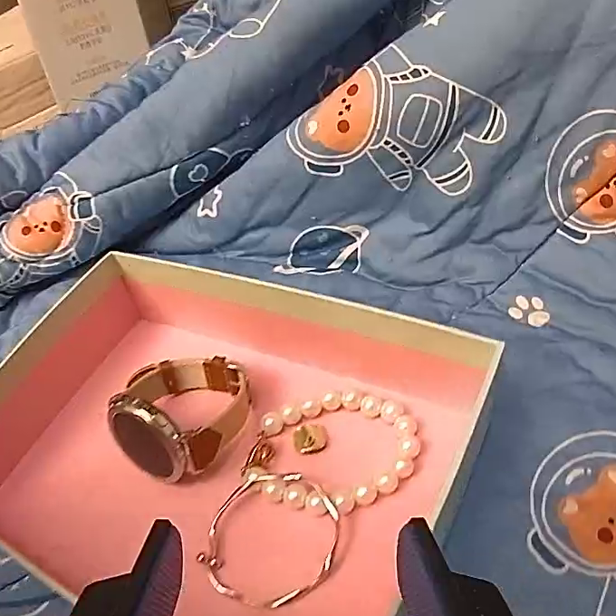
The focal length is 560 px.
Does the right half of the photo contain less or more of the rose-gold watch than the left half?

Less

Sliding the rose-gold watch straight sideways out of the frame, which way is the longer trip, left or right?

Right

